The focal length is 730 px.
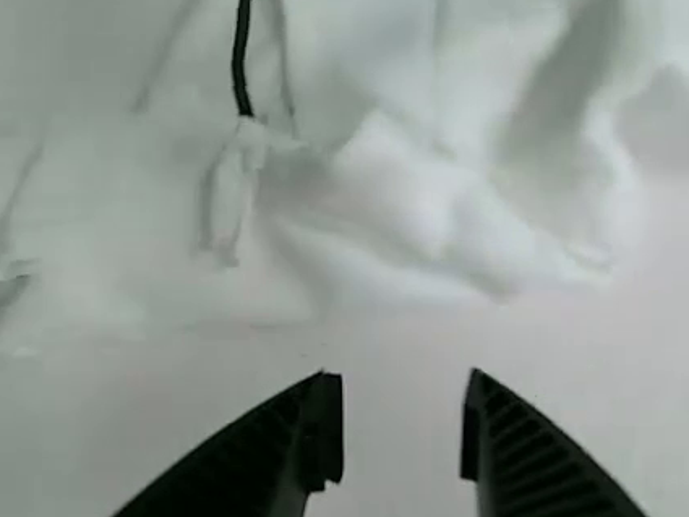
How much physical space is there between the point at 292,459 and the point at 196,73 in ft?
0.55

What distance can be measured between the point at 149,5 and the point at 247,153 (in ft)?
0.19

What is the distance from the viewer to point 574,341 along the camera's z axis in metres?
0.22

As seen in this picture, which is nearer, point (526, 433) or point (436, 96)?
point (526, 433)

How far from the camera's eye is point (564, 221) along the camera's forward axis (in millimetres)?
218

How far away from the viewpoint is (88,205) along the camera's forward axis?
0.850ft

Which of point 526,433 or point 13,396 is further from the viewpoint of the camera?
point 13,396

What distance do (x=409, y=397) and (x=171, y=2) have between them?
150 mm

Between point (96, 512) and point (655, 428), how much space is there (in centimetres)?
19.5

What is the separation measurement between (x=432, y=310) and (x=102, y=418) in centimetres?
12.5

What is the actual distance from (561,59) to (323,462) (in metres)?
0.15

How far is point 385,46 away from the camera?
0.753 ft

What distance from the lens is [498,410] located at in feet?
0.40

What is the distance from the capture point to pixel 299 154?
9.37 inches

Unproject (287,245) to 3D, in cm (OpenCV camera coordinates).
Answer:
(-1.9, -0.4, 24.1)

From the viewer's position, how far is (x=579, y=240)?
8.54 inches

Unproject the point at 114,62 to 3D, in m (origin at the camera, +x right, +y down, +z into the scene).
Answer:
(-0.077, -0.066, 0.254)

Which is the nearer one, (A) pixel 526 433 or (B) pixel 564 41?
(A) pixel 526 433

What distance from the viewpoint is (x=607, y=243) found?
215 mm

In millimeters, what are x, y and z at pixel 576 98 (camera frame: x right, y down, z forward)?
(68, -47, 215)

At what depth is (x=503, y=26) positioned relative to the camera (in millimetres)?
220
